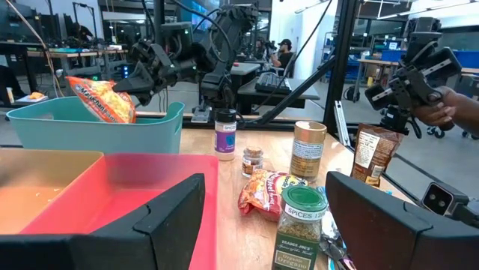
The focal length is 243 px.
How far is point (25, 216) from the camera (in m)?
0.33
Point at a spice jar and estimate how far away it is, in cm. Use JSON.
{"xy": [299, 224], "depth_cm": 22.4}
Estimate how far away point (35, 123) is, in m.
0.37
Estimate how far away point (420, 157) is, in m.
2.67
